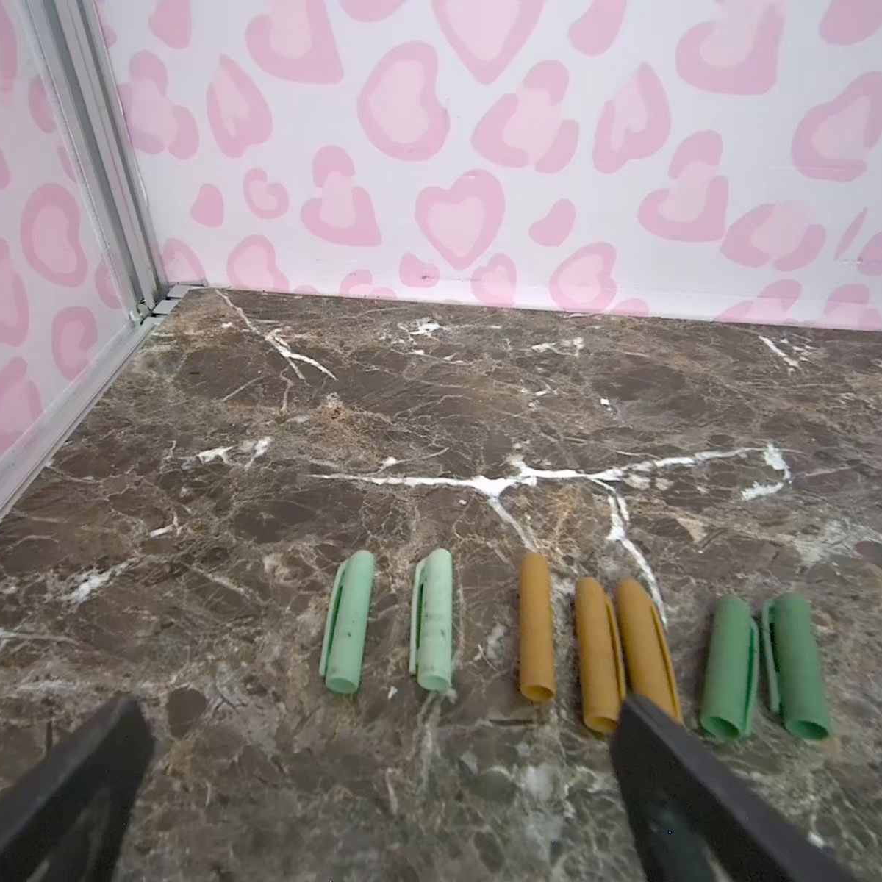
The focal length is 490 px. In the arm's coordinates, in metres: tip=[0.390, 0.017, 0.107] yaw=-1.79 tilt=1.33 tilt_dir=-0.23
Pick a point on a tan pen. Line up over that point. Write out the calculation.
Tan pen: at (600, 647)
Where the gripper would land: (371, 856)
Gap right in the picture ~ 0.092 m
Gap up in the picture ~ 0.060 m
Picture right, in the arm's axes = (cos(yaw), sin(yaw)) = (cos(-1.79), sin(-1.79)) = (-0.217, -0.976)
Picture up, in the arm's axes = (-sin(yaw), cos(yaw)) = (0.976, -0.217)
Move = gap right * picture right + gap up * picture up = 0.092 * (-0.217, -0.976) + 0.060 * (0.976, -0.217) = (0.039, -0.103) m
Goal = tip + move = (0.390, 0.017) + (0.039, -0.103) = (0.429, -0.086) m
Distance to move = sqrt(0.039**2 + (-0.103)**2) = 0.110 m
Lined up before moving (within 0.02 m)? 0.110 >= 0.02, so no
